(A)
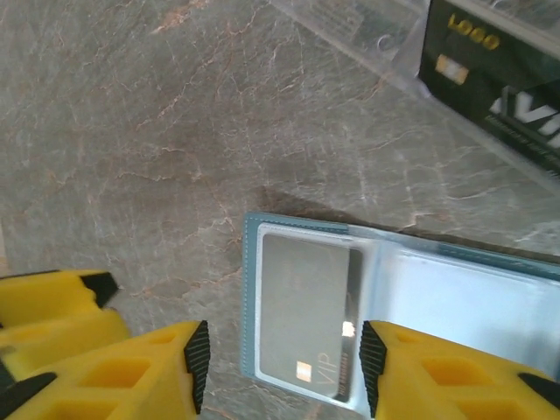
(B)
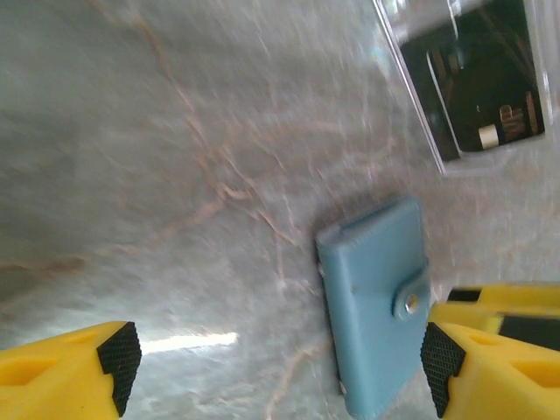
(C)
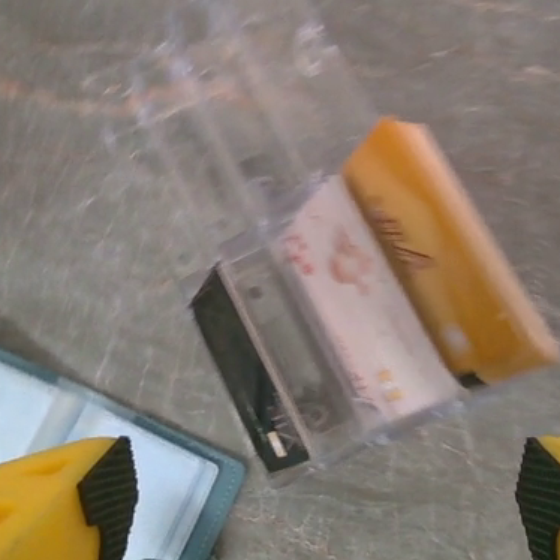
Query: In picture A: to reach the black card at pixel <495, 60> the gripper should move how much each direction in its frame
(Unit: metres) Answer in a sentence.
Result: It needs 0.058 m right, 0.068 m up and 0.033 m forward.
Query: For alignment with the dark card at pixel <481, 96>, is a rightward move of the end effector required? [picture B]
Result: yes
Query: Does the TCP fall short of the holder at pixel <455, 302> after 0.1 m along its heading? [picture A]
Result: no
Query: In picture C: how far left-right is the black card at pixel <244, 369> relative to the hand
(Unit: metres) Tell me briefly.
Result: Best guess: 0.034 m left.
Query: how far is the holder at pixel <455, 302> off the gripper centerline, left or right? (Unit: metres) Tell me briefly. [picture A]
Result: 0.072 m right or so.
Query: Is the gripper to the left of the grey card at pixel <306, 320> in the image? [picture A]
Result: yes
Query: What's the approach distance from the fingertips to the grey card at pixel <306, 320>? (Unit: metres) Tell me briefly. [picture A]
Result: 0.070 m ahead.
